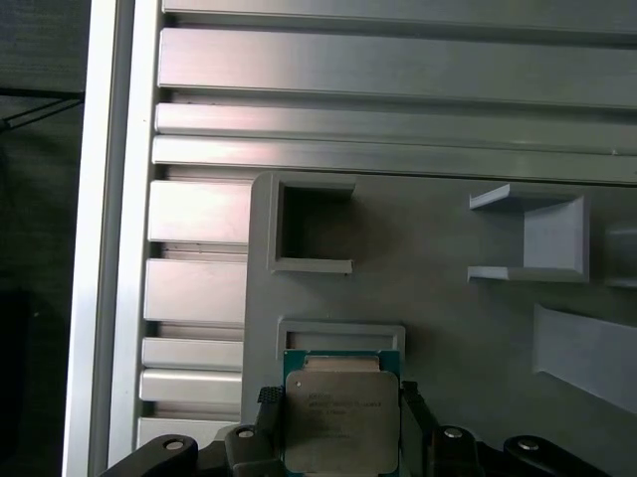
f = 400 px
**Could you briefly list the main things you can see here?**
Computer chip, black gripper fingers, grey plastic fixture, grooved metal surface

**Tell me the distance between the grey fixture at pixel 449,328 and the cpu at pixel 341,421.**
3.0 in

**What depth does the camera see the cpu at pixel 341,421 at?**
5.6 in

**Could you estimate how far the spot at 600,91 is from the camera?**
7.9 in

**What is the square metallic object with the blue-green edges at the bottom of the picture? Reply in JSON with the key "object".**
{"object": "computer processor (CPU)"}

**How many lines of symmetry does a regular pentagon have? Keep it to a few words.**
Five lines

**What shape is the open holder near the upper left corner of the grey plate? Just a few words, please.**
A squared C shape

